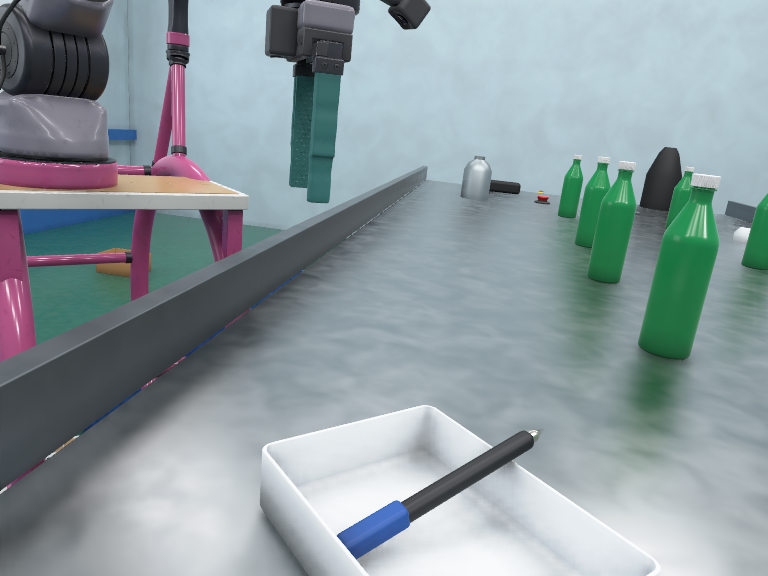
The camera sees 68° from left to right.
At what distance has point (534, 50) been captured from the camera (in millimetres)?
5185

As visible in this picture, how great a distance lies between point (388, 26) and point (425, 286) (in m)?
4.911

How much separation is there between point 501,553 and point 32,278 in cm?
396.0

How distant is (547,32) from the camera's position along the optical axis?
513.1 centimetres

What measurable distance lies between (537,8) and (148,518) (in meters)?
5.604

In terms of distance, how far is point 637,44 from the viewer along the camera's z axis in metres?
5.037

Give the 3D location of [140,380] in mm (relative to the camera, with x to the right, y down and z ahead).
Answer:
(-244, 93, 575)

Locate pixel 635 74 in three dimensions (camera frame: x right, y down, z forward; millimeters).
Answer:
(2238, -1900, 5098)

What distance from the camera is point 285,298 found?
91.5cm

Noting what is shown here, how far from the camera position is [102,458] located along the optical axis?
46.0cm

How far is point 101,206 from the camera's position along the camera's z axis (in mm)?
870

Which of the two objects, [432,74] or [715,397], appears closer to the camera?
[715,397]

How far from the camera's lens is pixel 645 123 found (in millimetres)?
5184

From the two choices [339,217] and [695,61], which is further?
[695,61]

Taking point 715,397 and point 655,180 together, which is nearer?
point 715,397

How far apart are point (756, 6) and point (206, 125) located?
5.108m

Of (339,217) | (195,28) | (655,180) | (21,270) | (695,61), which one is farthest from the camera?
(195,28)

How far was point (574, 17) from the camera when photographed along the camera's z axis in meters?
5.066

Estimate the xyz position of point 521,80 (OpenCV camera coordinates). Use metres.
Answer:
(1.264, -1.907, 5.266)

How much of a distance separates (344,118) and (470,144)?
4.120 feet

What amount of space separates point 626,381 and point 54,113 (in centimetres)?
88.8

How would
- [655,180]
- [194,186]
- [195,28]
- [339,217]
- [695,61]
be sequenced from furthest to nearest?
[195,28], [695,61], [655,180], [339,217], [194,186]

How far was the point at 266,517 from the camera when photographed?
0.413m
